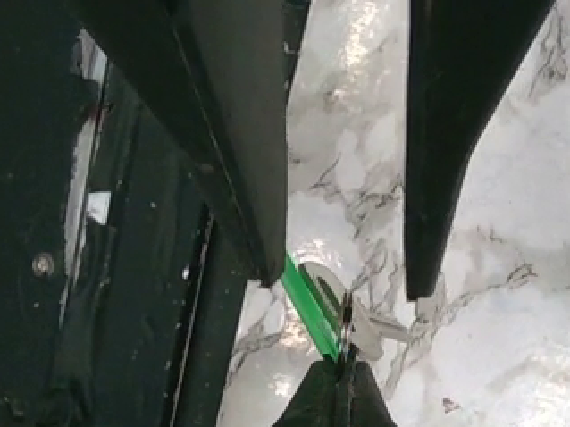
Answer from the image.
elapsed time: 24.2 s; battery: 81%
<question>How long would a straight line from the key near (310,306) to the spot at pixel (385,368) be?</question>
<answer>188 mm</answer>
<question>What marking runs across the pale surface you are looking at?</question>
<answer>Irregular grey veins</answer>
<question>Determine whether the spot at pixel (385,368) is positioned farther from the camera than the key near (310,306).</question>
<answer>yes</answer>
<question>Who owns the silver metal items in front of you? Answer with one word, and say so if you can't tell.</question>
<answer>Unknown</answer>
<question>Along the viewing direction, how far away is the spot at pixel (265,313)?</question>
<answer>338 mm</answer>
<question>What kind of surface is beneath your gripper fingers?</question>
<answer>It is a pale, glossy surface that looks like marble.</answer>
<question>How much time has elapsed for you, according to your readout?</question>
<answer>The elapsed time is 24.2 s.</answer>
